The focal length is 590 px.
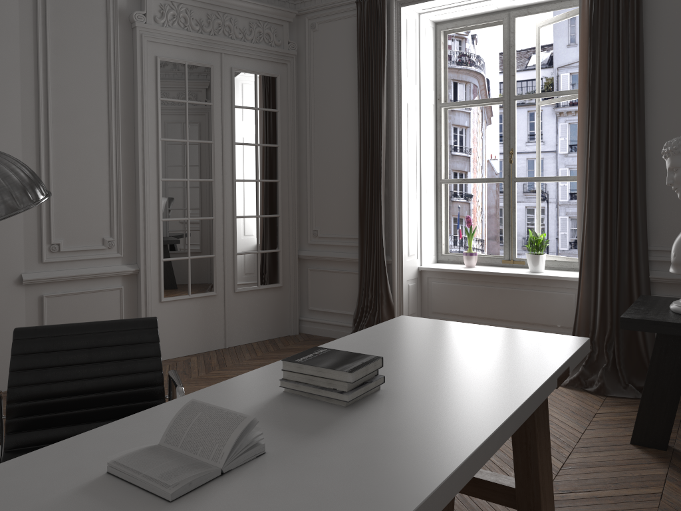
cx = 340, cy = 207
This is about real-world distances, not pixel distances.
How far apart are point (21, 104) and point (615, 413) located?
4.52m

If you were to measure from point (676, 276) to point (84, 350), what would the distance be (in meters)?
3.71

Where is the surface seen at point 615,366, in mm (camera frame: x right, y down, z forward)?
(1906, 1098, 4073)

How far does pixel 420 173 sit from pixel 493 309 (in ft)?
4.55

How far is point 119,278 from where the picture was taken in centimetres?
471

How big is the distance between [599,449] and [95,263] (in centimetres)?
370

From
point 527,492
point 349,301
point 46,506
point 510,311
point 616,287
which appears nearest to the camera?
point 46,506

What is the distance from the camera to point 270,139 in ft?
18.2

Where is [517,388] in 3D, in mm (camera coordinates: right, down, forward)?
(557, 571, 1854)

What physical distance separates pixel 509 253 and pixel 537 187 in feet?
2.58

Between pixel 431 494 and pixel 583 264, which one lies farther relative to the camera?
pixel 583 264

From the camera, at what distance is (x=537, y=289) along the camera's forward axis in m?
4.90

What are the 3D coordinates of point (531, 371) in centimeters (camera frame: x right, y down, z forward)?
(66, 57, 203)

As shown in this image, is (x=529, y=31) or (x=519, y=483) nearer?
(x=519, y=483)

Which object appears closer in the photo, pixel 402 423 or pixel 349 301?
pixel 402 423

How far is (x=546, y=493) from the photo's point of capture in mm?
2249

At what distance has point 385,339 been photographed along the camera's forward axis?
250 centimetres

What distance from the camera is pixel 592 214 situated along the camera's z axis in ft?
13.8

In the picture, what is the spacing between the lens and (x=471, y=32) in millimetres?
8313

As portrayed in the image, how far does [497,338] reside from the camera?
2500mm

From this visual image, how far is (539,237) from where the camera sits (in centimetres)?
492

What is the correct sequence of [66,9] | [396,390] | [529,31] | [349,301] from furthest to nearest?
[529,31]
[349,301]
[66,9]
[396,390]

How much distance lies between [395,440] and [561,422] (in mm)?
2430
